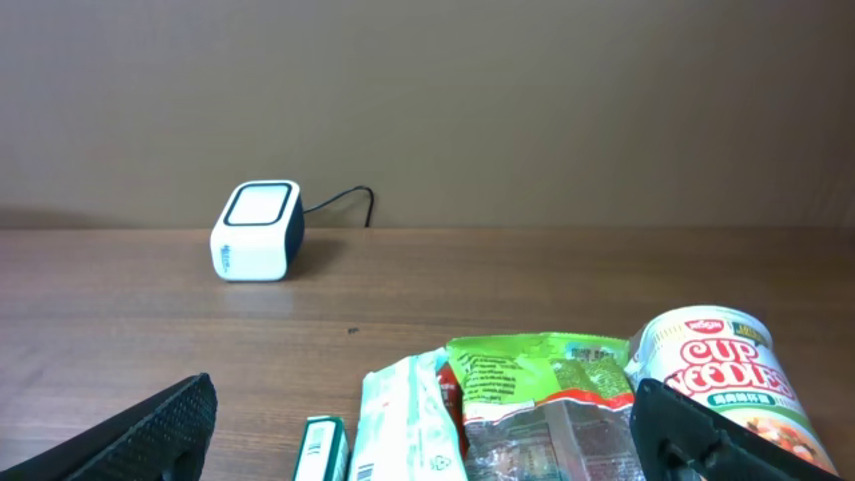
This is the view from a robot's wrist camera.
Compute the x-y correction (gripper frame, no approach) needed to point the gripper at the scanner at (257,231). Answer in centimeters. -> The gripper should go 19 centimeters left and 13 centimeters down.
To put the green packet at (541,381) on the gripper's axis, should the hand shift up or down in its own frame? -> Go down.
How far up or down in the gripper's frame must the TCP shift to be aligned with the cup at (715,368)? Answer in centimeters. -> For the arm to point straight at the cup at (715,368), its up/down shift in the tool frame is 10 centimeters down.
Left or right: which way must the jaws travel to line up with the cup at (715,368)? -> The answer is right.
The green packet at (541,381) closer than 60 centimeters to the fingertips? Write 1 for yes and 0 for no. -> 1
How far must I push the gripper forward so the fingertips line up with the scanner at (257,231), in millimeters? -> 379 millimeters.
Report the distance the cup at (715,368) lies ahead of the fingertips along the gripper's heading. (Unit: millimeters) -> It's 121 millimeters.
